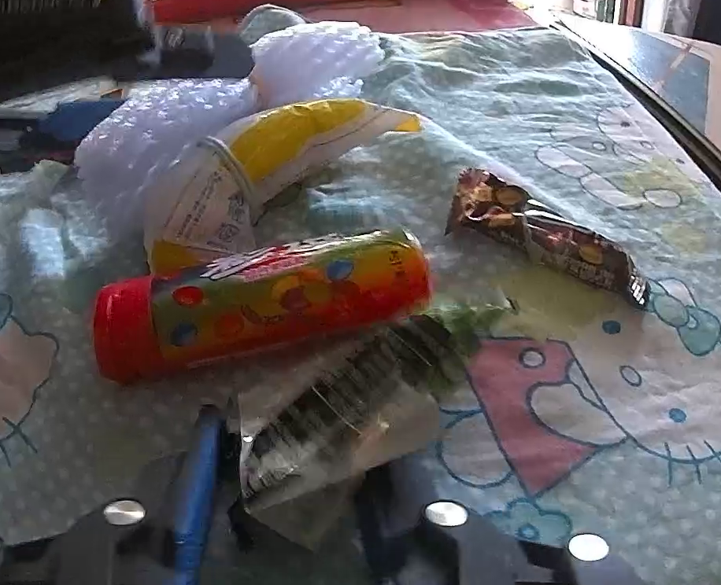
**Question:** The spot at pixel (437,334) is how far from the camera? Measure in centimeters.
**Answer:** 13.4 centimetres

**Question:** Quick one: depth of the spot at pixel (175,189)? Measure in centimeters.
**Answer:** 15.2 centimetres

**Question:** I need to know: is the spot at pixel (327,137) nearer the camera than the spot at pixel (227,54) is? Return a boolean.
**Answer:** false

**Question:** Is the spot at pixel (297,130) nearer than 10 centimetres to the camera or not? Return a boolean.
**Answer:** false

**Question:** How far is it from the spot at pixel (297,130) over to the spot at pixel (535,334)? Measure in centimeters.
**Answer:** 10.7 centimetres

